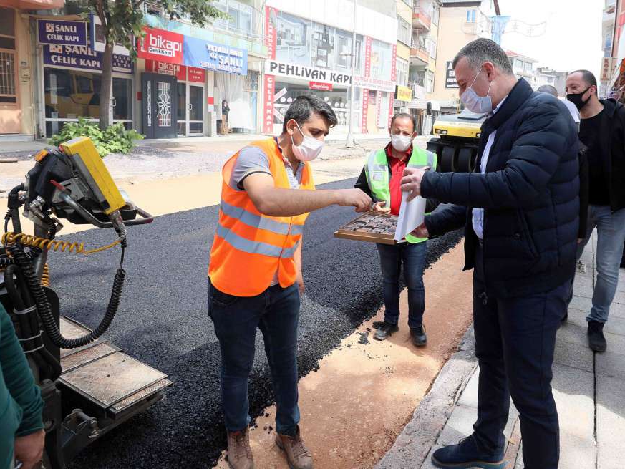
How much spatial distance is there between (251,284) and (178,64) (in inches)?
835

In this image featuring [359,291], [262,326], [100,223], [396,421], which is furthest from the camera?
[359,291]

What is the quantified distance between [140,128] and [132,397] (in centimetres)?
1997

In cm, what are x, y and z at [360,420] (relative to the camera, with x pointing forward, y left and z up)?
(331, -30, -116)

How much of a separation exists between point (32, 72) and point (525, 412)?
715 inches

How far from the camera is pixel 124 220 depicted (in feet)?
7.69

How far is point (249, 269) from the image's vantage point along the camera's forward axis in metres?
2.42

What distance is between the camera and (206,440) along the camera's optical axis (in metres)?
2.94

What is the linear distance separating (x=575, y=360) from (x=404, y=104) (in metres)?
42.7

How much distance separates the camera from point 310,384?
3.70m

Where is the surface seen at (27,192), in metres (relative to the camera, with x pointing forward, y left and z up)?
(2.32, 1.26, 0.19)

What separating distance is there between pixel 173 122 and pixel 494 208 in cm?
2153

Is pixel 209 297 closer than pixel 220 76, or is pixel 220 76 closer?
pixel 209 297

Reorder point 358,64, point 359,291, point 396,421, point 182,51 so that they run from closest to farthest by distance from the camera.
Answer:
point 396,421 → point 359,291 → point 182,51 → point 358,64

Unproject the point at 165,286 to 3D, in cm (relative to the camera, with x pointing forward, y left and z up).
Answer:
(528, 147, -52)

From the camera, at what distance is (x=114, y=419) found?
2.63 meters

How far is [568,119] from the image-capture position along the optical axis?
2193 millimetres

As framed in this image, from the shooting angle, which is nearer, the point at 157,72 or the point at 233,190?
the point at 233,190

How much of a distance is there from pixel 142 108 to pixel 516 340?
20735 mm

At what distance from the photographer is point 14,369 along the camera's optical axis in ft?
5.26

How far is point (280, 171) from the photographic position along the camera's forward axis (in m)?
2.44

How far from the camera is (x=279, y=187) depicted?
7.66 feet

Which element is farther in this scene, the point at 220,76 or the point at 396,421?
the point at 220,76
